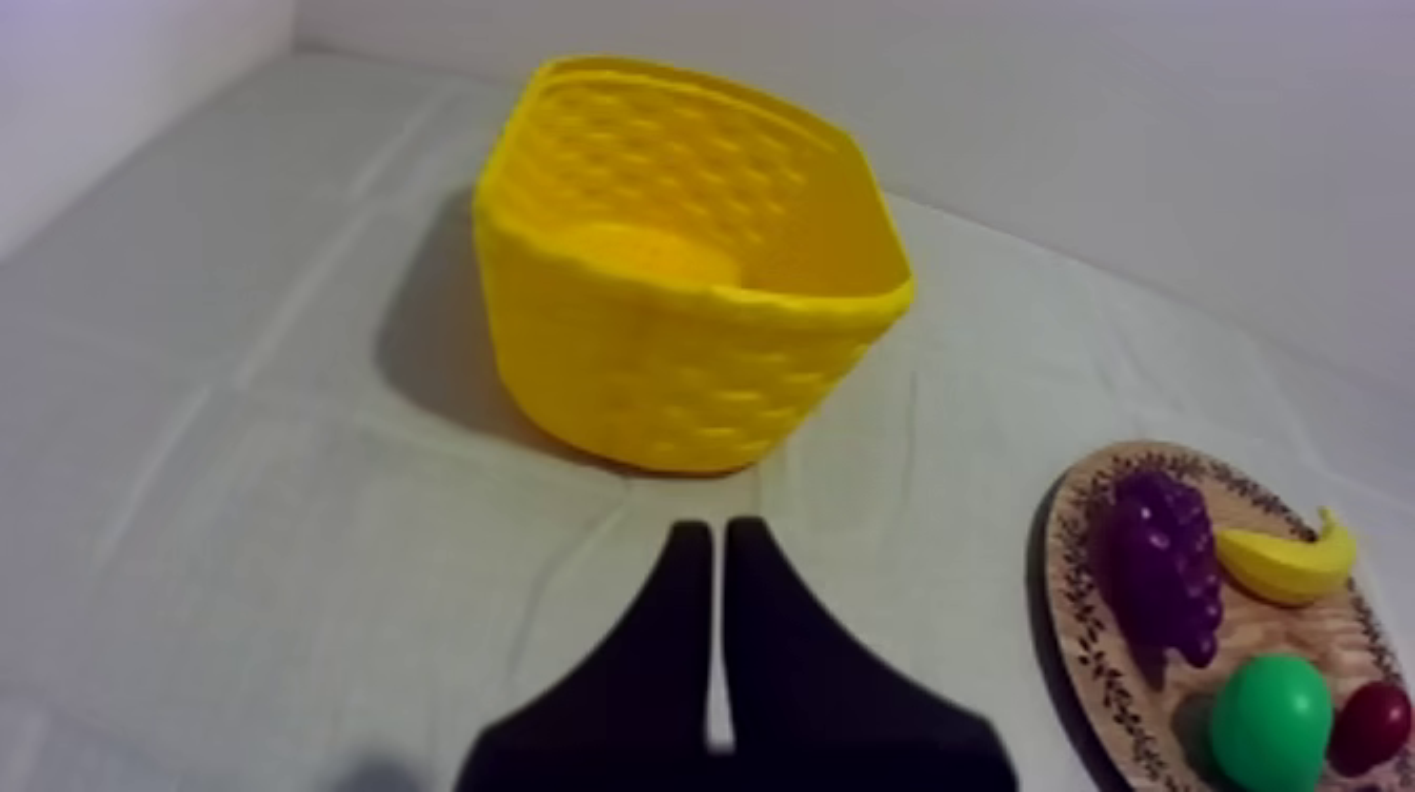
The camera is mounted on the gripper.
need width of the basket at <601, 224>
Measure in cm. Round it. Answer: I'd put it at 18 centimeters.
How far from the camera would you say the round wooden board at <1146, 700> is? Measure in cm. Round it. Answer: 34 centimeters from the camera.
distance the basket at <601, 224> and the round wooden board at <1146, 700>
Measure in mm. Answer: The distance is about 429 millimeters.
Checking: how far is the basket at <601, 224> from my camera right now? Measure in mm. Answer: Somewhere near 521 millimeters.
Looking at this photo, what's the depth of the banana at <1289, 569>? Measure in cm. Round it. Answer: It's about 41 centimeters away.
